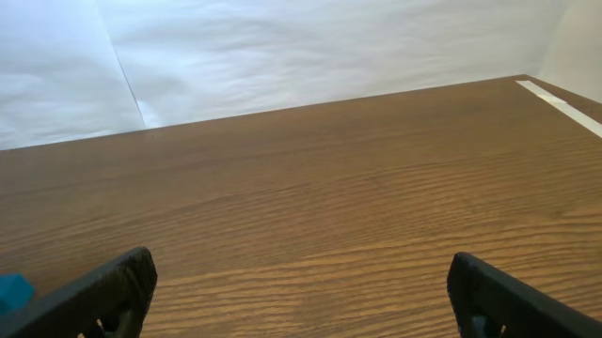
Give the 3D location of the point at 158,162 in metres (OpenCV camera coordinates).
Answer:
(-0.230, -0.015, 0.494)

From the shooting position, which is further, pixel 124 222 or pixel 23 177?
pixel 23 177

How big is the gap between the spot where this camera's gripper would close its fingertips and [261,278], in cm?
21.3

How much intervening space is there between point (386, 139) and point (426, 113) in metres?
0.12

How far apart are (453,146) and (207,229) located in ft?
1.19

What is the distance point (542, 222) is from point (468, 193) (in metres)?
0.07

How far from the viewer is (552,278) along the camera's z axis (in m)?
0.27

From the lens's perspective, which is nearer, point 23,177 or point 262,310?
point 262,310

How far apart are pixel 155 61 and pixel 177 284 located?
0.42 m

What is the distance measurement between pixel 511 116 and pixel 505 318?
1.808 feet

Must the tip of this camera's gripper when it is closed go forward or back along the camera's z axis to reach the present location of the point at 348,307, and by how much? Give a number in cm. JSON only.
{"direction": "forward", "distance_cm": 16.3}

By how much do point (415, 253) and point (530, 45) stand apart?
0.59 metres

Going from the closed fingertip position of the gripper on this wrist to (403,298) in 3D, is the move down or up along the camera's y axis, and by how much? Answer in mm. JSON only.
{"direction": "down", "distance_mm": 80}

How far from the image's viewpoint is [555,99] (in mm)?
547

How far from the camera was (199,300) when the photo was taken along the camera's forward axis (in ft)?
0.92

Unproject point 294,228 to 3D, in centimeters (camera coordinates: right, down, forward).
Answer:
(-0.7, 6.3, 34.6)

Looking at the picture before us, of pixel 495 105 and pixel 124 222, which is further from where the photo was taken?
pixel 495 105

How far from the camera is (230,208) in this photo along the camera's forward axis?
0.38m

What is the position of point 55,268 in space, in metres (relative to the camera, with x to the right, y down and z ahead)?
(-0.266, 0.104, 0.329)

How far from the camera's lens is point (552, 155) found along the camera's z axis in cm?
41.3

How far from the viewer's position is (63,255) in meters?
0.34

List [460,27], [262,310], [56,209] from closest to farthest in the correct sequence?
[262,310]
[56,209]
[460,27]

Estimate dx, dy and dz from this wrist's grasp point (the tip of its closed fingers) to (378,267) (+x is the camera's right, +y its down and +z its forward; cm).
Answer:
(7.3, 6.2, 19.5)

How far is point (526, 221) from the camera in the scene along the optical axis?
0.32 meters

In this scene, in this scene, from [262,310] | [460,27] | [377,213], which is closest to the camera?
[262,310]

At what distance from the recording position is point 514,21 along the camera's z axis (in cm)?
59.0

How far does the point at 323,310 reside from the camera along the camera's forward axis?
261 mm
